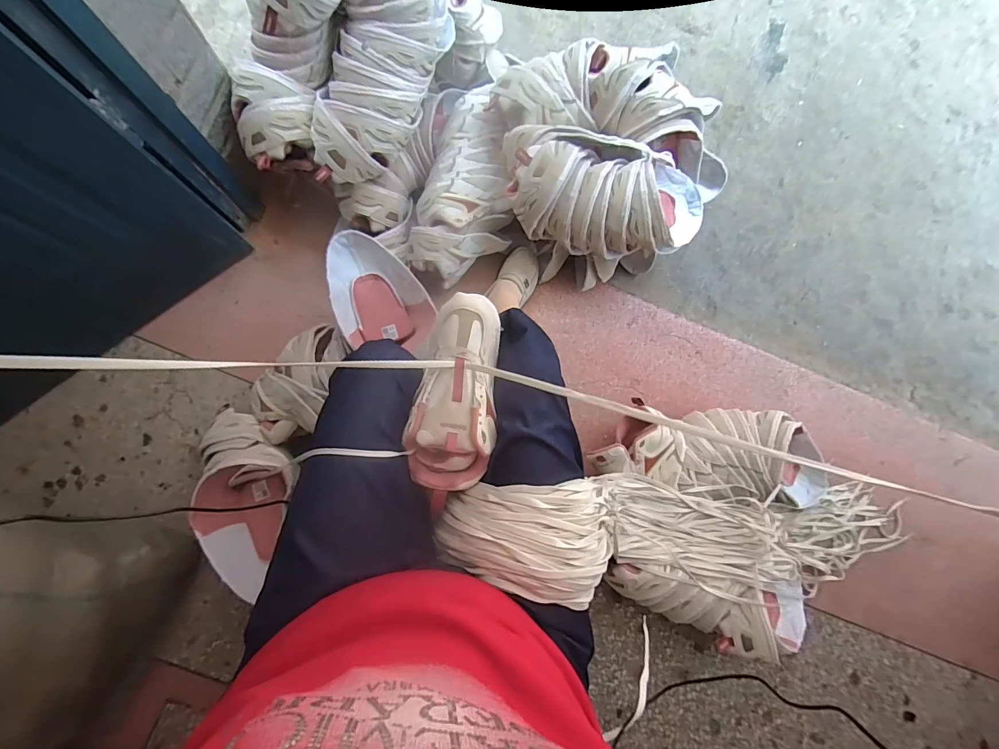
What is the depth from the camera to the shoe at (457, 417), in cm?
51.2
